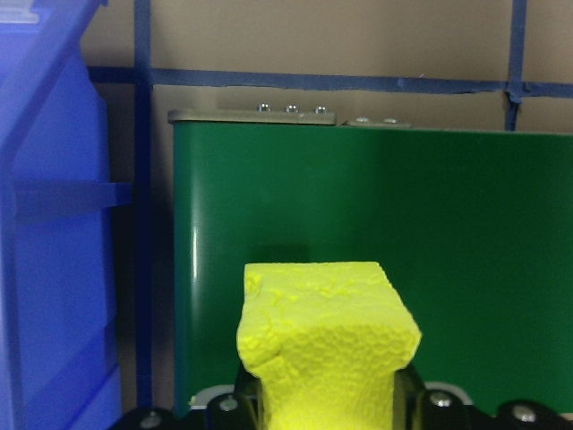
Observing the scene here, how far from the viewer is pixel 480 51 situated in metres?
0.271

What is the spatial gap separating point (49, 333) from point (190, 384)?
69 millimetres

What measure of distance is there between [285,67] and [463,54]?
11.7 cm

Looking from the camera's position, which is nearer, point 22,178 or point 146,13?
point 22,178

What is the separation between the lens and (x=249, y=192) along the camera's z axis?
199mm

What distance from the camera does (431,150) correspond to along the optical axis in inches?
7.98

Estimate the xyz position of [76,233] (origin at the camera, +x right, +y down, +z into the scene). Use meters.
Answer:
(-0.102, 0.009, 0.198)

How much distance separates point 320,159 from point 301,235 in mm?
38

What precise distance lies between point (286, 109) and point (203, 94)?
5.3cm

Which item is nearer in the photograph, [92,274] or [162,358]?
[92,274]

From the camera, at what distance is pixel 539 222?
210 mm

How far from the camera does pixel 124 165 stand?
262 millimetres

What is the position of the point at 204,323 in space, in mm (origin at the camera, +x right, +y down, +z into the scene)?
(-42, 53, 201)

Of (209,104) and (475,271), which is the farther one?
(209,104)

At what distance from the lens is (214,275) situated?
7.89 inches

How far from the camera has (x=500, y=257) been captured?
210mm

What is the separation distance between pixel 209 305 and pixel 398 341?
3.96 inches

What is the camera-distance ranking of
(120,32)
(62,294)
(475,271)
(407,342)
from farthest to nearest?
(120,32) > (475,271) > (62,294) > (407,342)

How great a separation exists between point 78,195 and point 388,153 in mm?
146

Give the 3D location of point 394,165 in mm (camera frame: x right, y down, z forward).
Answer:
(51, -24, 202)

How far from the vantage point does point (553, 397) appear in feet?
0.713

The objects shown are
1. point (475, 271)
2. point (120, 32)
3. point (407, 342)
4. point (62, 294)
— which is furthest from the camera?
point (120, 32)

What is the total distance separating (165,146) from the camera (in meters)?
0.263
